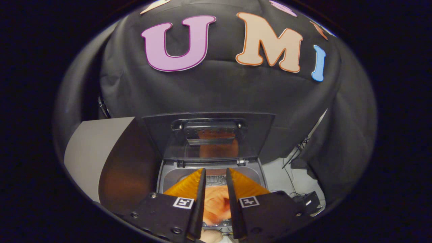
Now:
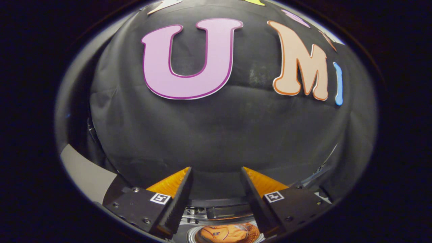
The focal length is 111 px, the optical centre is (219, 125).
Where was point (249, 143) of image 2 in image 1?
[225, 101]
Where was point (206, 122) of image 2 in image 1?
[192, 85]
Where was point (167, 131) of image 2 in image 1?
[165, 95]
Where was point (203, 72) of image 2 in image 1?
[188, 53]
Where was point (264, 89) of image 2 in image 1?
[232, 62]
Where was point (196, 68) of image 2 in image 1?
[183, 51]
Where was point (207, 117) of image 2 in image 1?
[193, 82]
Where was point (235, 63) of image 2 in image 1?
[209, 46]
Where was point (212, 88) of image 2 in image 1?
[194, 63]
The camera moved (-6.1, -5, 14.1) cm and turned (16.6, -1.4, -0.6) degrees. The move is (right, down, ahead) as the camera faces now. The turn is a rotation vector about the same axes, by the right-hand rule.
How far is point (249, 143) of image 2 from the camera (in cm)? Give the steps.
Same point in image 1: (225, 101)
Lens distortion: too large to triangulate
Depth ≈ 35.1 cm
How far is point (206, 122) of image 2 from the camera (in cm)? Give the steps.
Same point in image 1: (192, 85)
Lens distortion: too large to triangulate
Depth ≈ 31.7 cm
